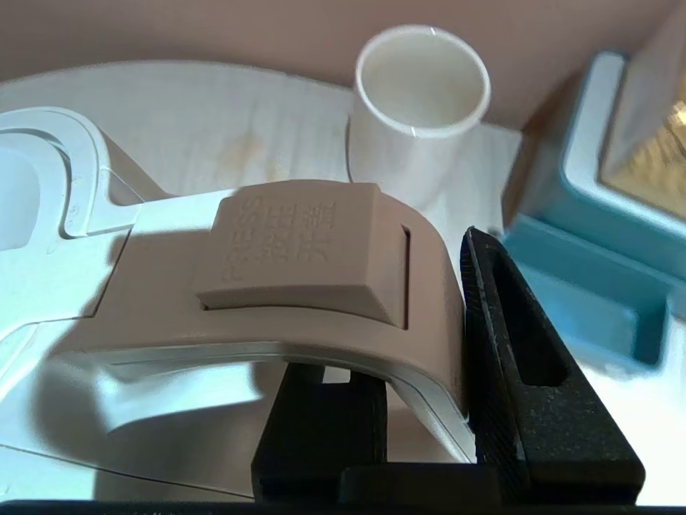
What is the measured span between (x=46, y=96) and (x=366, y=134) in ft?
0.815

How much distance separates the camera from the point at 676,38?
215mm

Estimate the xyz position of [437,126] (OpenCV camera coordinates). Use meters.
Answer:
(0.061, -0.083, 0.292)

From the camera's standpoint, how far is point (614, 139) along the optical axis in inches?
9.23

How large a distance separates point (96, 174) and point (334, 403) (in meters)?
0.063

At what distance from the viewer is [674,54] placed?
0.688ft

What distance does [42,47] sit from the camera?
1.362 feet

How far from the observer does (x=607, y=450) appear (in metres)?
0.063

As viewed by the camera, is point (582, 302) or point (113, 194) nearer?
point (113, 194)

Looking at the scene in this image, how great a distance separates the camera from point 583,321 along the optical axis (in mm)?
295

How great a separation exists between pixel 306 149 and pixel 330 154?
0.018m

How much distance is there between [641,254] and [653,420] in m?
0.114

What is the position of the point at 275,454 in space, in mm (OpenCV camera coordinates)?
(-10, 30, 70)

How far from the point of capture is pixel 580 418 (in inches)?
2.67

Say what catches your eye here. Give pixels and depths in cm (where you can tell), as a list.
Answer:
- blue tray (609, 286): 28.4 cm
- plain white cup (416, 108): 29.2 cm
- press button (301, 249)

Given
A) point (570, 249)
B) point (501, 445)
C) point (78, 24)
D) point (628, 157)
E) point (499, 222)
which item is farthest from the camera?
point (78, 24)

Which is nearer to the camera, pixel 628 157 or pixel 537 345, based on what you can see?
pixel 537 345

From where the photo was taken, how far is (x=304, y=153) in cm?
34.0
